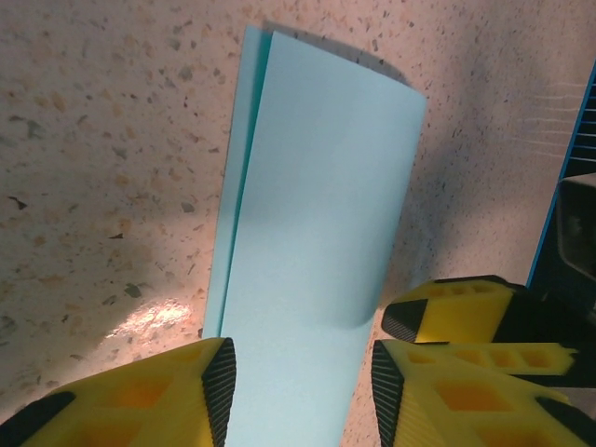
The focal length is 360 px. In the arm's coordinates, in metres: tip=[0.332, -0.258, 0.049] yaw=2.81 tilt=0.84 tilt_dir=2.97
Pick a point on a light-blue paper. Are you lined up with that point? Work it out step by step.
Light-blue paper: pixel (326, 129)
Going straight down, the gripper lands at: (216, 300)
Gap right in the image: about 0.051 m
Gap up in the image: about 0.050 m
Image right, in the arm's axes = (cos(yaw), sin(yaw)) = (cos(2.81), sin(2.81)) = (-0.946, 0.326)
Image up, in the arm's axes = (-sin(yaw), cos(yaw)) = (-0.326, -0.946)
Move = gap right * image right + gap up * image up = 0.051 * (-0.946, 0.326) + 0.050 * (-0.326, -0.946) = (-0.065, -0.031) m
New position = tip + move = (0.332, -0.258) + (-0.065, -0.031) = (0.267, -0.289) m
Distance to move = sqrt((-0.065)^2 + (-0.031)^2) = 0.072 m
Lined up (within 0.02 m)? 0.072 >= 0.02, so no
